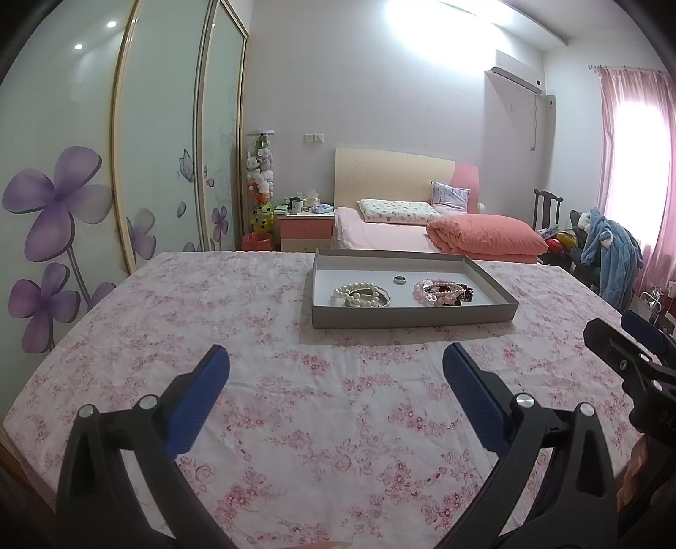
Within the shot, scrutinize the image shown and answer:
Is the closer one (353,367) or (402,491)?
(402,491)

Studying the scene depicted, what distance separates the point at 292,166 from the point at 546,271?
217.6cm

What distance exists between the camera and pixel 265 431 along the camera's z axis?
0.637 ft

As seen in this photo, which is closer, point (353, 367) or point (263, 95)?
point (353, 367)

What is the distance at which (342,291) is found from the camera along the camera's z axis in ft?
1.358

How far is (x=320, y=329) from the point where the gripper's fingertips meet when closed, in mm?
210

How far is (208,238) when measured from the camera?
157.2 cm

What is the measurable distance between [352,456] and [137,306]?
39.8 centimetres

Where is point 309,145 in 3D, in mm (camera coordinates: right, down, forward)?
(-257, -1188, 2144)

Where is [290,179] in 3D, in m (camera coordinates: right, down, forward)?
(-0.437, -0.888, 2.265)

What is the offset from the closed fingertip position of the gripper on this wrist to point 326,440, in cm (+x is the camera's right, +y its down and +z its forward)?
(-0.9, 10.8, 6.1)

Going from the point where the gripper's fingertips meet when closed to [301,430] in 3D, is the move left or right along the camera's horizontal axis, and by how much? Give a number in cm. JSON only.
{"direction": "left", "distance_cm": 3.1}

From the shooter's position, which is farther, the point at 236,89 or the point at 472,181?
the point at 472,181

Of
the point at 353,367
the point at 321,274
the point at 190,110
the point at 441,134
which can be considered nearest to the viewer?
the point at 353,367

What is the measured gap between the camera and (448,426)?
20.1cm

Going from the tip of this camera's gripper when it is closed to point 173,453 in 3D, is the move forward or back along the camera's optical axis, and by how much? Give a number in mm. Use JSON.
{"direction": "back", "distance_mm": 78}

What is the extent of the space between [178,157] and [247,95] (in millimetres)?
1269

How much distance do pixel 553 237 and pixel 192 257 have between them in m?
2.743

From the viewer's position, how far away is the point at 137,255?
0.860m

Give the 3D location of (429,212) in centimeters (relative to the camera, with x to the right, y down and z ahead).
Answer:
(76.6, -52.4, 202.1)

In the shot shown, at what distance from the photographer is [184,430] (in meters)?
0.062

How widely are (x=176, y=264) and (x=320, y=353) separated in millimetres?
416

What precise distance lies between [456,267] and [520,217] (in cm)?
291.2

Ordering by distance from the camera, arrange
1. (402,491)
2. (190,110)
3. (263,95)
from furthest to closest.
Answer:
(263,95)
(190,110)
(402,491)

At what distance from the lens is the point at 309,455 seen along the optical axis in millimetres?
177

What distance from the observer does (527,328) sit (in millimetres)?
338

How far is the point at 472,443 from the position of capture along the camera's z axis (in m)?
0.179
